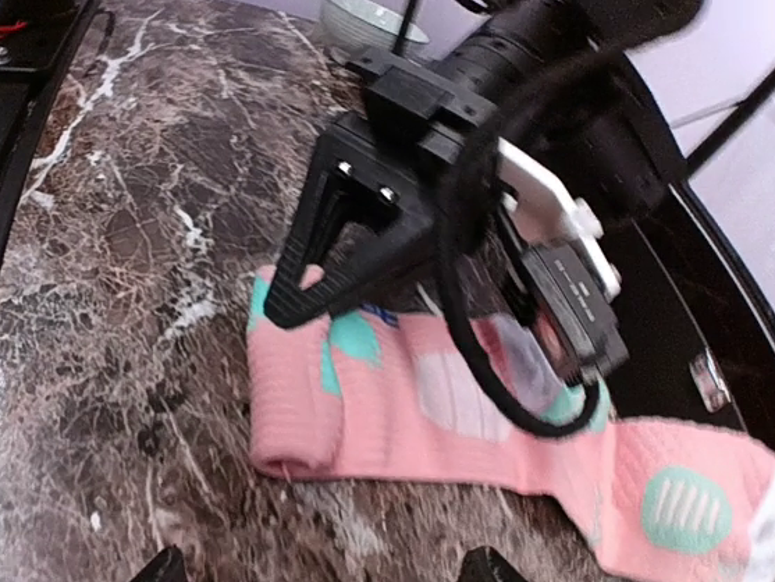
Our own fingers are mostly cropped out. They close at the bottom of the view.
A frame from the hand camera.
1. how far from the pink-and-mint knitted cloth sock at [369, 393] are the gripper tips right now
I need it in cm.
Close to 9 centimetres.
